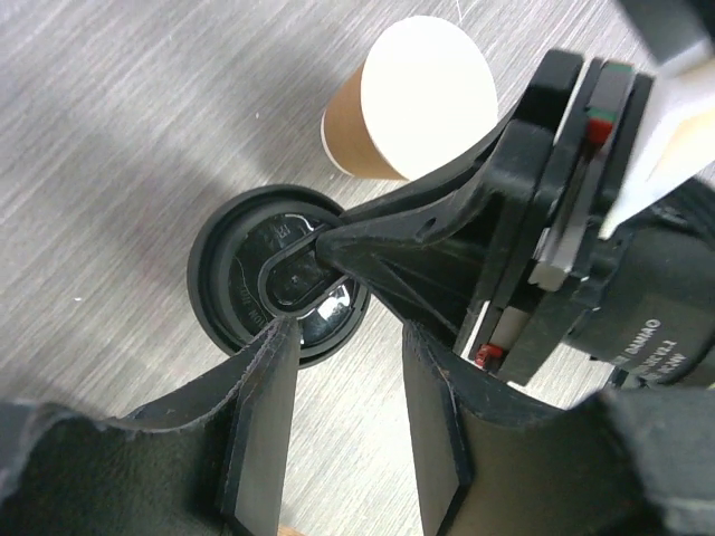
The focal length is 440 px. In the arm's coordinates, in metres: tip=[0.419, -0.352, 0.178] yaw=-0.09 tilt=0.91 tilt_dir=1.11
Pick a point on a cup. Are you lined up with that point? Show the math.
Cup: at (418, 103)
Where the gripper would land if it went straight down: (297, 305)
Error right in the picture ≈ 0.069 m
Error up in the picture ≈ 0.103 m
Picture right, in the arm's axes = (cos(yaw), sin(yaw)) = (cos(-0.09), sin(-0.09)) = (0.996, -0.090)
Picture up, in the arm's axes = (-sin(yaw), cos(yaw)) = (0.090, 0.996)
Move = error right · picture right + error up · picture up = 0.069 · (0.996, -0.090) + 0.103 · (0.090, 0.996) = (0.078, 0.096) m
Target = tip + move = (0.419, -0.352) + (0.078, 0.096) = (0.497, -0.256) m
Distance to move = √(0.078² + 0.096²) = 0.124 m
Lined up (within 0.02 m)? 0.124 ≥ 0.02, so no
